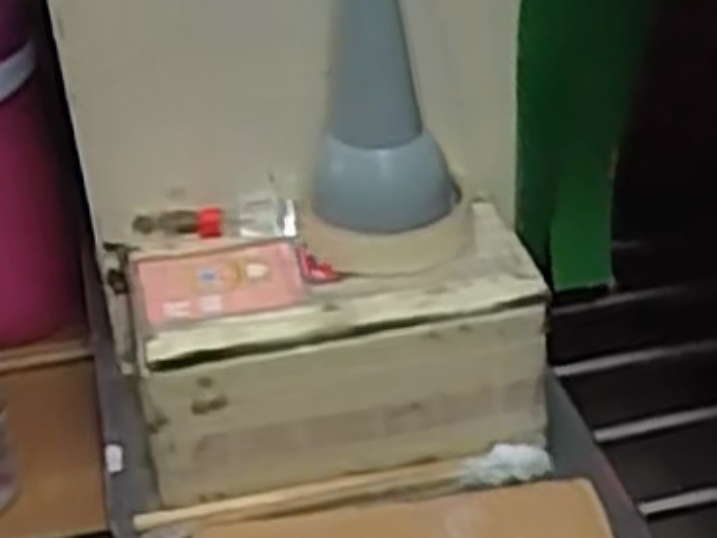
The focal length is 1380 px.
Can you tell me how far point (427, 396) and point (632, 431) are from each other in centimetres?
16.6

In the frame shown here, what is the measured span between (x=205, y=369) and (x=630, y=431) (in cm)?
26.6

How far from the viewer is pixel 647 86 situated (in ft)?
2.680

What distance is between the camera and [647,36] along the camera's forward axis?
79.2 cm

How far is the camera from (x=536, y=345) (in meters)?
0.656

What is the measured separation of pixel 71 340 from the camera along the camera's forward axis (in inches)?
36.66

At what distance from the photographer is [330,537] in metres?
0.622

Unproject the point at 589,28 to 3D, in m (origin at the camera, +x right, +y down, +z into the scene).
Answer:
(0.132, -0.137, 0.784)

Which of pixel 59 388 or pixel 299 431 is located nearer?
pixel 299 431

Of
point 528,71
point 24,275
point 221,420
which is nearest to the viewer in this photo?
point 221,420

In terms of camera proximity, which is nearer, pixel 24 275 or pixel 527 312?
pixel 527 312

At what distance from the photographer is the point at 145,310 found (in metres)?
0.646

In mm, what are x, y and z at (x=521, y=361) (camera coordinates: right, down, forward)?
(78, 44, 656)

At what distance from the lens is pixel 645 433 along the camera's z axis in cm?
76.6

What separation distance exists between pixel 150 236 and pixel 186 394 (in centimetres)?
11.9

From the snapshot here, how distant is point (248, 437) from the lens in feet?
2.109

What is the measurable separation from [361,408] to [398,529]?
6.0 centimetres

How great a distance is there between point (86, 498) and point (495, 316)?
0.307m

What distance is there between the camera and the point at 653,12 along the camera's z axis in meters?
0.772

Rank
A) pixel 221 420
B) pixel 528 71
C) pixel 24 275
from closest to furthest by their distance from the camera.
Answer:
pixel 221 420, pixel 528 71, pixel 24 275

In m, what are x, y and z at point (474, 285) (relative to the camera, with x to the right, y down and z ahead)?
(0.055, 0.008, 0.652)

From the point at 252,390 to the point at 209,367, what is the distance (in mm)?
24

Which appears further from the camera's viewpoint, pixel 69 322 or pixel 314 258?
pixel 69 322
